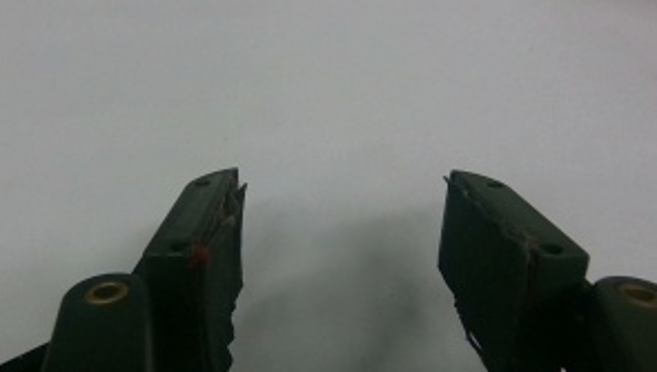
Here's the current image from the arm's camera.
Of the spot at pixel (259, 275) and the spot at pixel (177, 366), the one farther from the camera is the spot at pixel (259, 275).
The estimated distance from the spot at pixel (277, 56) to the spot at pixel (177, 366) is 12.5 centimeters.
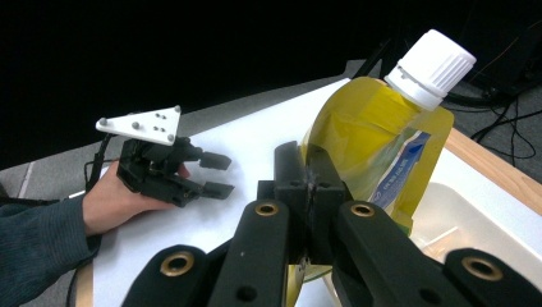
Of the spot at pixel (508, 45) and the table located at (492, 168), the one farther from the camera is the spot at pixel (508, 45).
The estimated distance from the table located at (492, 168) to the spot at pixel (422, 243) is 18.9 centimeters.
